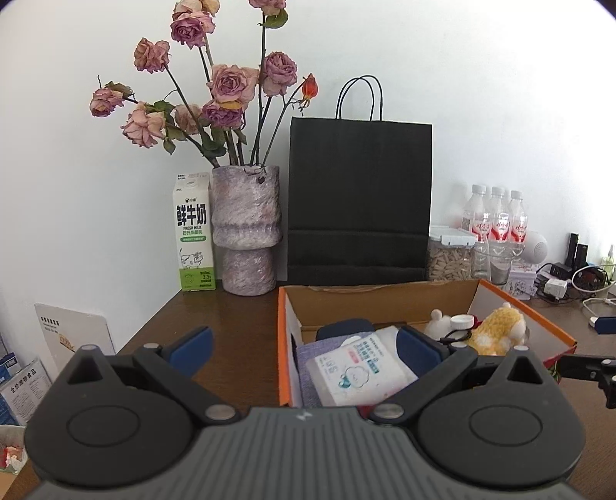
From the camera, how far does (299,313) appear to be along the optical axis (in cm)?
40.6

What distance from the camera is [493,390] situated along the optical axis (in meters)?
0.06

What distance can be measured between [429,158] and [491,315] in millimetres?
292

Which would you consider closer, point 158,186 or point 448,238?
point 448,238

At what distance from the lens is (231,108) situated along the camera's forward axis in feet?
1.18

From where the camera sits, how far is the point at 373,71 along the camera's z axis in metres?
0.52

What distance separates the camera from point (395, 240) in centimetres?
49.7

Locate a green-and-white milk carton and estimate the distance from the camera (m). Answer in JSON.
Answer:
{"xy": [193, 233], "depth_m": 0.524}

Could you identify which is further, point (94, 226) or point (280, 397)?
point (94, 226)

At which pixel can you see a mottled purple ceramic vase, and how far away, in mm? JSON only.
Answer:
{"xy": [245, 231], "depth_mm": 492}

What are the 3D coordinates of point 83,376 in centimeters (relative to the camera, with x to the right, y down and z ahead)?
(-7.2, 3.9, 6.7)

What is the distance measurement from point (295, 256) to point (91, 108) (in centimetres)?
47.6

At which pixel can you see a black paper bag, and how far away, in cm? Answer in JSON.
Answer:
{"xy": [360, 200], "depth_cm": 48.6}

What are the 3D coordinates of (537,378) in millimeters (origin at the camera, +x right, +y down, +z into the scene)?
(72, 38, 62)

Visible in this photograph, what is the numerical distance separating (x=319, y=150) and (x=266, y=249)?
204 millimetres

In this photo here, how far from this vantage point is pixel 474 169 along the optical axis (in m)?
0.56

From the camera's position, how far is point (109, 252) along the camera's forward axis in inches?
25.52

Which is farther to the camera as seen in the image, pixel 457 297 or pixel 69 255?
pixel 69 255

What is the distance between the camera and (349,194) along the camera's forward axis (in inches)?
19.10

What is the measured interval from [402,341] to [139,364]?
112mm
